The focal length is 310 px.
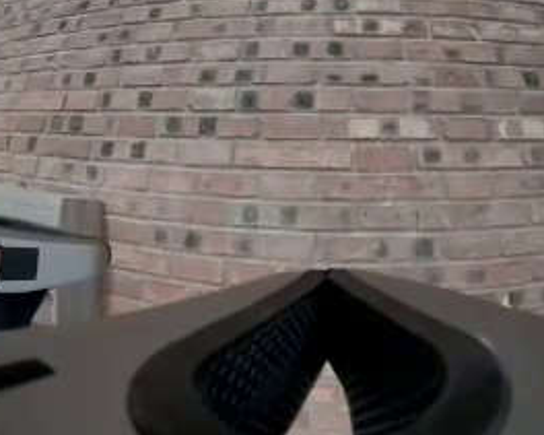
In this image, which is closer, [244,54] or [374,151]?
[374,151]

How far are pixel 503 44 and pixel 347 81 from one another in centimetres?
37.6

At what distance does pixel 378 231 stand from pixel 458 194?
0.172 metres

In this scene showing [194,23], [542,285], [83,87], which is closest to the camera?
[542,285]

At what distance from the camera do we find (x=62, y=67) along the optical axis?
72.4 cm

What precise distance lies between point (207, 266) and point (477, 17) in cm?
79.5

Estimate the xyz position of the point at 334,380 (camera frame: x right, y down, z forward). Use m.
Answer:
(0.110, 0.317, 0.597)

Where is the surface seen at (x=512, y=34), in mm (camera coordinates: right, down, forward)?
(534, -381, 481)

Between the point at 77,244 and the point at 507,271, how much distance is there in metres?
0.664

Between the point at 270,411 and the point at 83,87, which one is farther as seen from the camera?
the point at 83,87

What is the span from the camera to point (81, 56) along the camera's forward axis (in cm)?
70.9

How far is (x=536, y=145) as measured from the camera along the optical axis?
49.1cm

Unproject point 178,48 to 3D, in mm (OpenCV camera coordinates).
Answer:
(-231, -375, 647)

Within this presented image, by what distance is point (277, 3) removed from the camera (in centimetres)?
59.4

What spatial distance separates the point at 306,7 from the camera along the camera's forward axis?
0.580 metres

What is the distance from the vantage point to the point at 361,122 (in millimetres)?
567

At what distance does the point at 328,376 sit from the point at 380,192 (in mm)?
366

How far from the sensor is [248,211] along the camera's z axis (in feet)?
2.037

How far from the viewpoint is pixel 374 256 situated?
1.882 feet

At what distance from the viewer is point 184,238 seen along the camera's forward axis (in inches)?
25.61

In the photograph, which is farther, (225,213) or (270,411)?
(225,213)

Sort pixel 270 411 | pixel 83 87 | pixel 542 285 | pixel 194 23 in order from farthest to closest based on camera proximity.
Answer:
pixel 83 87
pixel 194 23
pixel 542 285
pixel 270 411

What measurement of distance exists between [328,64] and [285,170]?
0.236m
